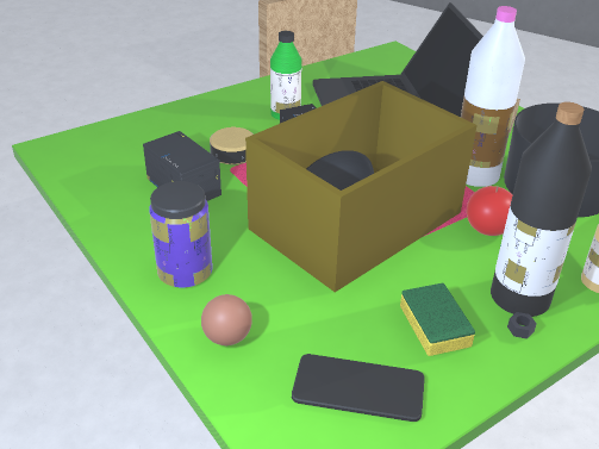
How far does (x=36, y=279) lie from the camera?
7.586 feet

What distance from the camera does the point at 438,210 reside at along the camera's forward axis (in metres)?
1.148

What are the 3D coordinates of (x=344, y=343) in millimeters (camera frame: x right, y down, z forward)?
(61, 160, 966)

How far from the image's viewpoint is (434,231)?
1.164 meters

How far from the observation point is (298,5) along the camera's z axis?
2828mm

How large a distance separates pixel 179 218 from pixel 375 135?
1.456ft

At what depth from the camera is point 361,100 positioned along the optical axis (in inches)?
46.81

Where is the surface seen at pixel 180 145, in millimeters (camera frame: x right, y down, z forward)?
(-202, -134, 1223)

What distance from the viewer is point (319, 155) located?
118.1 centimetres

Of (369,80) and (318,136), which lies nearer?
(318,136)

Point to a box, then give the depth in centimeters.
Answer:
(182, 163), 117.9 centimeters

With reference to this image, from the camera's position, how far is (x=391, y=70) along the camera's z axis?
1.647 metres

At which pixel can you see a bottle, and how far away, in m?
[542,216], 0.906 m

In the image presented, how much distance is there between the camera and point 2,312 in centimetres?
219.2

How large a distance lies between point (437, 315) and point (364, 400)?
16.7cm

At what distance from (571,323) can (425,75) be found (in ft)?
2.272

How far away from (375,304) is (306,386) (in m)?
0.186

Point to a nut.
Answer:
(519, 322)
